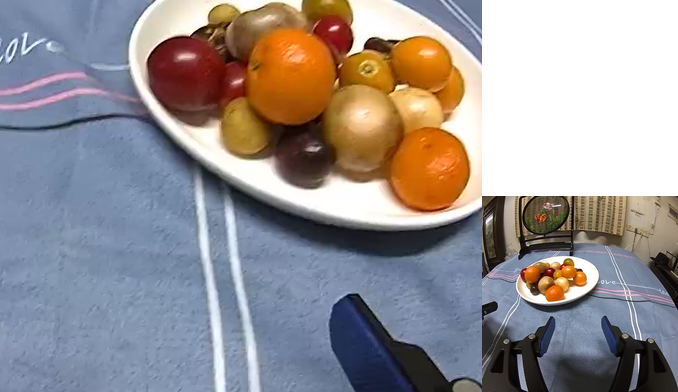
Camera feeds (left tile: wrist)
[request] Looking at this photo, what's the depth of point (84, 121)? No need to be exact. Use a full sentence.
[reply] Point (84, 121) has a depth from the camera of 23 cm.
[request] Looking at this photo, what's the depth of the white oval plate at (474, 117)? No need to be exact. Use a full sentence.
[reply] The white oval plate at (474, 117) has a depth from the camera of 28 cm.
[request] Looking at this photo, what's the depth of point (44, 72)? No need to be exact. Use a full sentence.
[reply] Point (44, 72) has a depth from the camera of 25 cm.
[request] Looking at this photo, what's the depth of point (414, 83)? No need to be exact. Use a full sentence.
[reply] Point (414, 83) has a depth from the camera of 25 cm.
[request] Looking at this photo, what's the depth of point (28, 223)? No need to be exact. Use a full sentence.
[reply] Point (28, 223) has a depth from the camera of 19 cm.
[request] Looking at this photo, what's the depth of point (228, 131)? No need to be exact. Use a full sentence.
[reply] Point (228, 131) has a depth from the camera of 22 cm.
